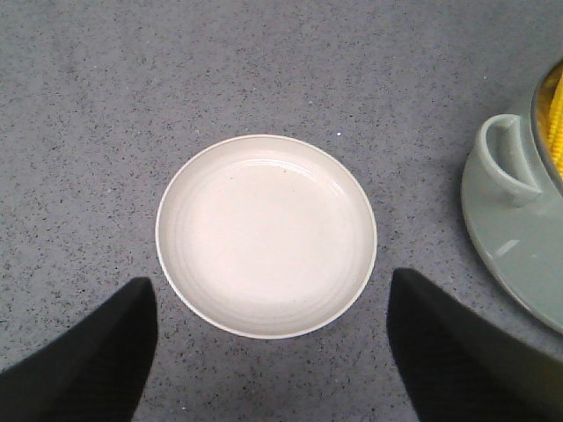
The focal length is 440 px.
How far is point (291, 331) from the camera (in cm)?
34.6
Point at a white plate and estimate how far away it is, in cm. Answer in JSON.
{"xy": [266, 233], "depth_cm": 40.2}
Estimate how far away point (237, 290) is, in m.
0.372
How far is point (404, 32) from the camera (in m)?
0.571
